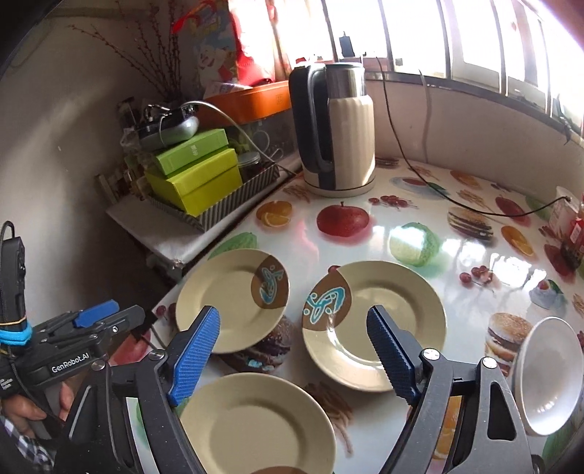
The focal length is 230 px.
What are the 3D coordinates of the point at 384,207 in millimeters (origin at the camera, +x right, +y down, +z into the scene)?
(157, -68, 354)

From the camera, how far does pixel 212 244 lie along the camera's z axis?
411 mm

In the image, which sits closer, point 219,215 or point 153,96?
point 219,215

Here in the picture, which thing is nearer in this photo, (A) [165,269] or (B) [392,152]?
(B) [392,152]

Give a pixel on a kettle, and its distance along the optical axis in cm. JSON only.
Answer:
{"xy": [336, 131], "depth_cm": 31.5}

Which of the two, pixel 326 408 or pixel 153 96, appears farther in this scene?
pixel 153 96

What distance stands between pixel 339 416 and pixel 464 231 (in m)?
0.32

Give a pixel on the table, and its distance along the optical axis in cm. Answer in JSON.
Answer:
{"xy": [423, 223], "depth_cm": 31.0}

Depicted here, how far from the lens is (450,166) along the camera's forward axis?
427 millimetres

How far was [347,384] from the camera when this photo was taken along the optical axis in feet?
0.52

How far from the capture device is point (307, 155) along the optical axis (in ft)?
0.98

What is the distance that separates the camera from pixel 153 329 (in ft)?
0.84

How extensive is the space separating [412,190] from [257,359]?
1.288 ft

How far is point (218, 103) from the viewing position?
0.42 m

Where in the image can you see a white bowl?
[548, 376]

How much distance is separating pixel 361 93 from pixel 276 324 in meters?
0.36

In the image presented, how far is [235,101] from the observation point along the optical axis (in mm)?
409

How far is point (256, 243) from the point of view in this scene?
1.119ft

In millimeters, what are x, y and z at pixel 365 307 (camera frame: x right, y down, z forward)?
(79, 64, 223)

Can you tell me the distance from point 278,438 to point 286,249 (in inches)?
9.47
